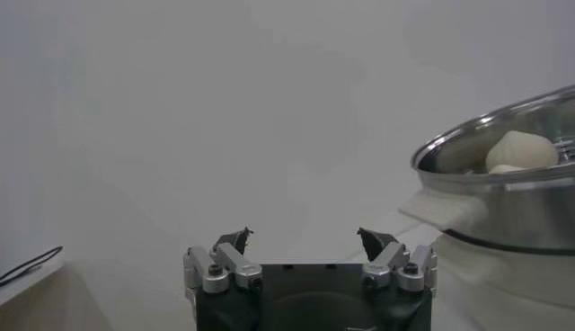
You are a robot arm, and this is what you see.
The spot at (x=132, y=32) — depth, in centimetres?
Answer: It's about 55.3 cm away.
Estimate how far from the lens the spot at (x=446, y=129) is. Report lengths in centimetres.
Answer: Looks like 65.7 cm.
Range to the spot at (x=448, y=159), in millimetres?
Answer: 418 mm.
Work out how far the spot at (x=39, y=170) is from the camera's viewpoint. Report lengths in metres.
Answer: Maybe 0.573 m.
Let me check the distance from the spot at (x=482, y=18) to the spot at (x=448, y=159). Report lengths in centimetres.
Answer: Estimated: 40.8 cm.
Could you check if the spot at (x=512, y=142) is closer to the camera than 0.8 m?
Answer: yes
